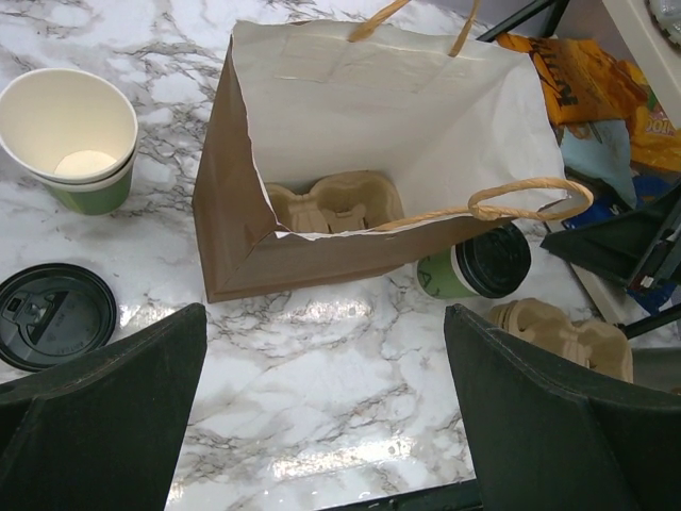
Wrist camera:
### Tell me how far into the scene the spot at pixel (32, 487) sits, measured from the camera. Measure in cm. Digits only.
6.7

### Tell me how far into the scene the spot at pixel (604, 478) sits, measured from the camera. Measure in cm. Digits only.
6.1

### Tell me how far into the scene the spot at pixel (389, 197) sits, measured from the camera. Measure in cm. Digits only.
46.9

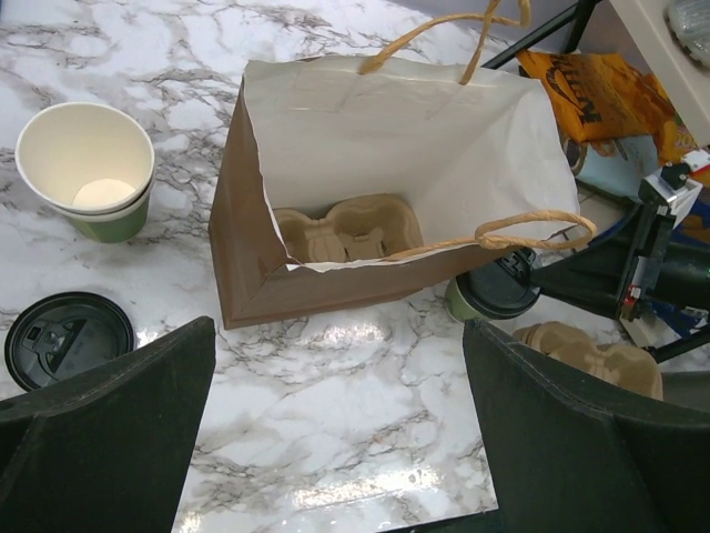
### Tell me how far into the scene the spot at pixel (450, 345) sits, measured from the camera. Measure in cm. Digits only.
54.0

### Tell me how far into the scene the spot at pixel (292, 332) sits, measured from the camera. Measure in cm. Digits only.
47.0

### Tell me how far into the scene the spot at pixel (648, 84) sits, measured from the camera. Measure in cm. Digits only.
76.7

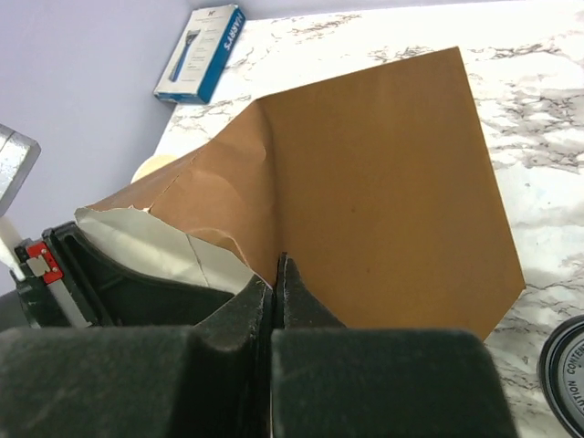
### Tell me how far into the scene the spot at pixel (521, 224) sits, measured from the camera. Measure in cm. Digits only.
37.5

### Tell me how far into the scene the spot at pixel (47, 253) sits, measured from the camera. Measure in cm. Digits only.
17.4

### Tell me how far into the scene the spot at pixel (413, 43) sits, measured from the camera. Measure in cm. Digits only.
50.4

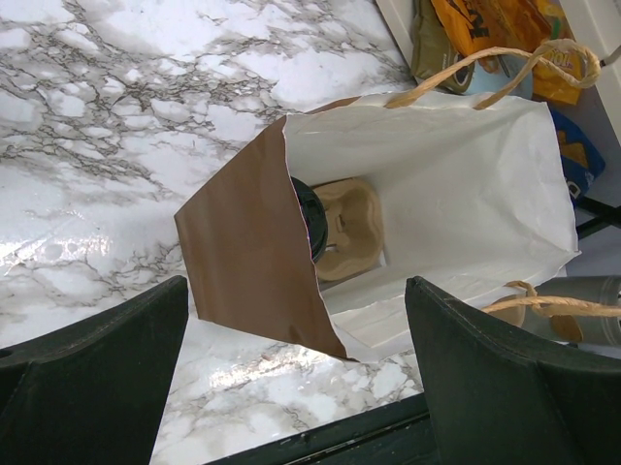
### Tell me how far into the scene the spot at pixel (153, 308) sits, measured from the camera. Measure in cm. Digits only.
11.6

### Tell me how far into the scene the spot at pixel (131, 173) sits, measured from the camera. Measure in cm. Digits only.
37.7

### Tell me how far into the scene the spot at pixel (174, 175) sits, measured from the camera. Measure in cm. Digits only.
39.7

